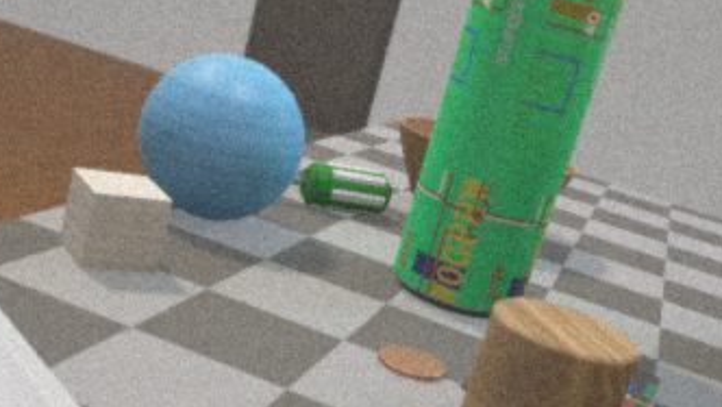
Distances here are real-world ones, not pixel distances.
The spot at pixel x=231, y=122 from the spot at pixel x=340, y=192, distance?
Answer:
~11 cm.
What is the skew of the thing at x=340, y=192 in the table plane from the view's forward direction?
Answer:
~63 degrees.
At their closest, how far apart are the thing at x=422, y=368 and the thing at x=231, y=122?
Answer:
~10 cm.
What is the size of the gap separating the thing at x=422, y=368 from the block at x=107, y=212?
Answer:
~8 cm.
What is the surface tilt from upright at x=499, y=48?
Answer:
~0 degrees.
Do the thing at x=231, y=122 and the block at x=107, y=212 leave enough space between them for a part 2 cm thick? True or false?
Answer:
True.
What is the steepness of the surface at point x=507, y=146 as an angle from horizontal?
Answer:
~90 degrees.
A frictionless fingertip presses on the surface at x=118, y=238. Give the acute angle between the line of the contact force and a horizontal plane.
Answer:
~0 degrees.
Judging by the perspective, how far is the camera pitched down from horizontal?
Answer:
~13 degrees.
